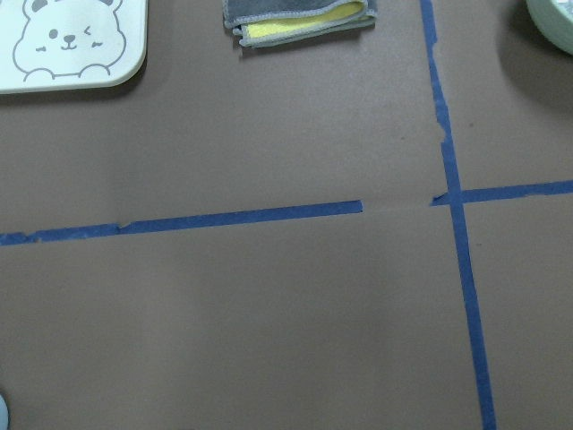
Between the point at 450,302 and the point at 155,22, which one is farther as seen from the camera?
the point at 155,22

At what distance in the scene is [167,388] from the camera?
0.307m

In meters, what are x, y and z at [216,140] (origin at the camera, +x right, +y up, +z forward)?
(-0.059, 0.060, 0.340)

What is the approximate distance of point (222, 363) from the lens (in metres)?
0.308

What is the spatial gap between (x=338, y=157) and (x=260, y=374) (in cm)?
17.6

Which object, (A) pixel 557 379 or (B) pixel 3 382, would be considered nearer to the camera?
(A) pixel 557 379

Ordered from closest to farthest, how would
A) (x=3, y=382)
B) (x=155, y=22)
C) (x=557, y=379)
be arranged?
(x=557, y=379) → (x=3, y=382) → (x=155, y=22)

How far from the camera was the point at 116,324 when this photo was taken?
31.8cm

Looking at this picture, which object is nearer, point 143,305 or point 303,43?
point 143,305

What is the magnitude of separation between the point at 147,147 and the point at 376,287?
0.707 ft

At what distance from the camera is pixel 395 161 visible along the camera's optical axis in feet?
1.073

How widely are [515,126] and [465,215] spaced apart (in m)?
0.083

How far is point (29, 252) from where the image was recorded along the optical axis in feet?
1.089

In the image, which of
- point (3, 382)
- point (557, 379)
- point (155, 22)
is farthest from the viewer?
point (155, 22)

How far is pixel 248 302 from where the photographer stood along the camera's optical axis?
0.315 metres

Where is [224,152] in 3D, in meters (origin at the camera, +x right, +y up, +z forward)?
(-0.052, 0.050, 0.337)

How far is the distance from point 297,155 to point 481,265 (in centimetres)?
16.3

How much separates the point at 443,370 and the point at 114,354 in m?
0.244

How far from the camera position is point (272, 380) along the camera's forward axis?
0.996 ft

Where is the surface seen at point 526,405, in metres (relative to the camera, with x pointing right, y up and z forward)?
(0.168, -0.135, 0.290)

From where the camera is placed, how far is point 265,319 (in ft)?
1.022

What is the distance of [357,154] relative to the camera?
330mm

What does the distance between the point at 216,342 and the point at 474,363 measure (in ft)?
0.620
